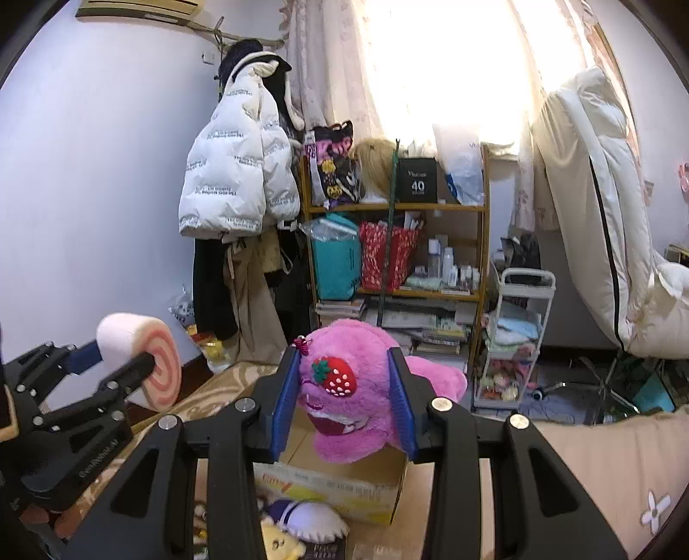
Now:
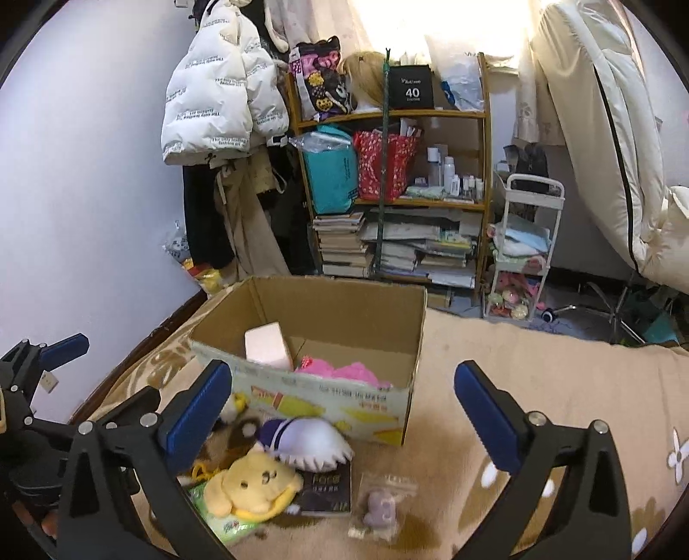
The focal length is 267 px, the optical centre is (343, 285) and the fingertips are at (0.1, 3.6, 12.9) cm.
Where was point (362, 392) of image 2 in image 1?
[361, 488]
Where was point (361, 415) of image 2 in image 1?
[358, 503]
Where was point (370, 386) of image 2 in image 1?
[368, 484]
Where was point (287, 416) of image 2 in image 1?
[294, 499]
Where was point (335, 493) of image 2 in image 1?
[332, 558]
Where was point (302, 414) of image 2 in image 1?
[308, 498]
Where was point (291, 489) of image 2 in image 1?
[295, 553]
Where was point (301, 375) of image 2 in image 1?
[313, 473]
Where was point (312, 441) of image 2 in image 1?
[316, 520]
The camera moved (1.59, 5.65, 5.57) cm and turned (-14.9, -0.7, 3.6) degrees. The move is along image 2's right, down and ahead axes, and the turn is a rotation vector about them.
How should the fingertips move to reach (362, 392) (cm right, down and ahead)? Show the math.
In image 1: (361, 488)
Lens distortion: too large to triangulate
Depth by eye ~ 19.4 cm
Right of the camera ~ 1.5 cm
Down from the camera ~ 8.2 cm
Offset = (right, down, depth) - fingertips = (1.5, 8.2, 19.4) - (0.1, 3.6, 12.9) = (1.4, 4.6, 6.5) cm
Would the fingertips close on that exact spot? no
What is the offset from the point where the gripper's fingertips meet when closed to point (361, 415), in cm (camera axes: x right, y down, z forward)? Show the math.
In image 1: (358, 503)
Lens distortion: too large to triangulate
Depth by eye ~ 21.6 cm
Right of the camera ~ 1.7 cm
Down from the camera ~ 11.5 cm
Offset = (right, down, depth) - fingertips = (1.7, 11.5, 21.6) - (0.1, 3.6, 12.9) = (1.6, 7.9, 8.7) cm
Would the fingertips close on that exact spot? no
